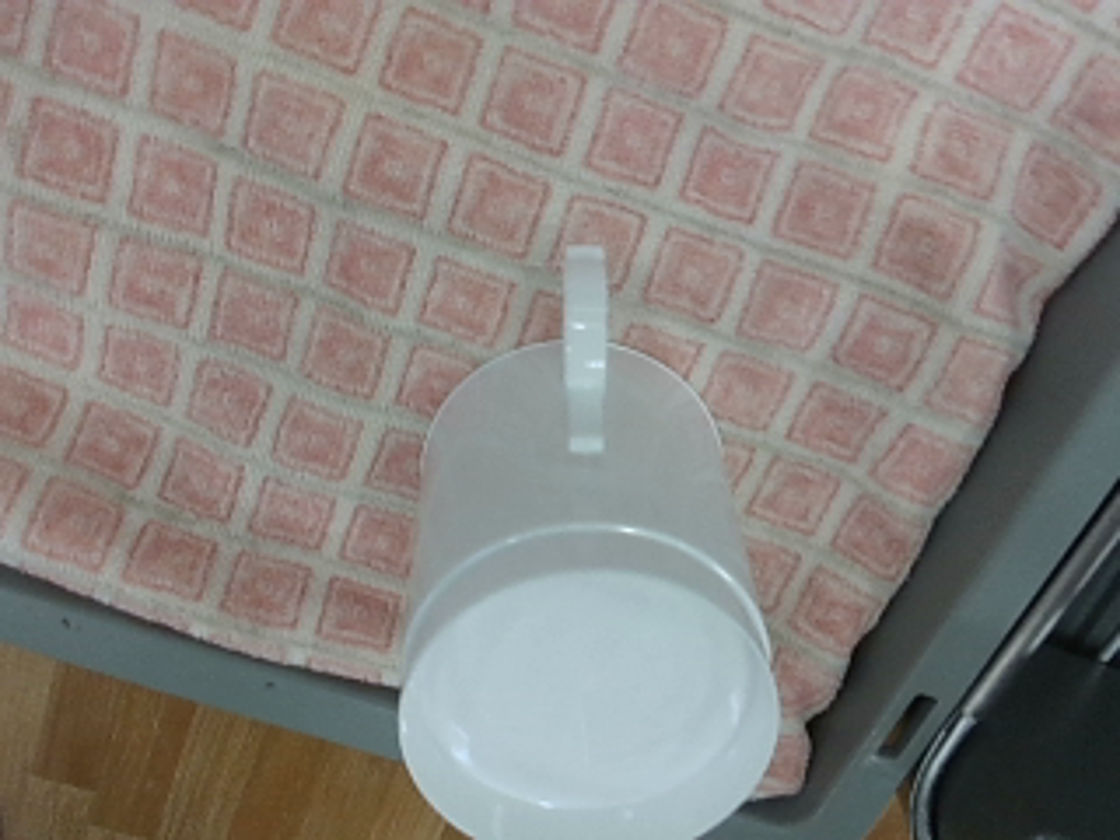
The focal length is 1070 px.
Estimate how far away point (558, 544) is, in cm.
17.6
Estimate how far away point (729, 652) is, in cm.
18.1
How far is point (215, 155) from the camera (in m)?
0.226
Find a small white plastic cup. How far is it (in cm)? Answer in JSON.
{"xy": [589, 694], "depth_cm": 18.8}
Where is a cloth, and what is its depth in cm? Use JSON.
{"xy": [288, 211], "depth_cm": 22.8}
